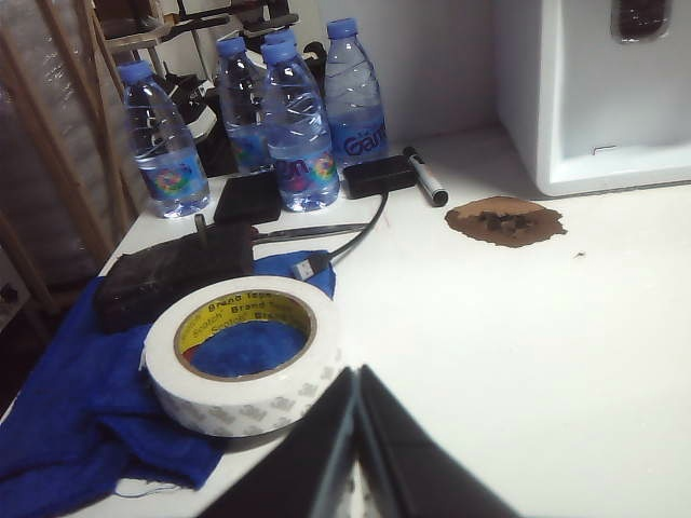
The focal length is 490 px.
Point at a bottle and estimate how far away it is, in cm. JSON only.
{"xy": [162, 142], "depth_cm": 54.3}
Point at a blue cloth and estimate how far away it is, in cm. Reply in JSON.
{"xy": [87, 425], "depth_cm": 29.3}
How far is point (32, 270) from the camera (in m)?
1.608
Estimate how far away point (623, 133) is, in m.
0.445
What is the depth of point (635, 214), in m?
0.402
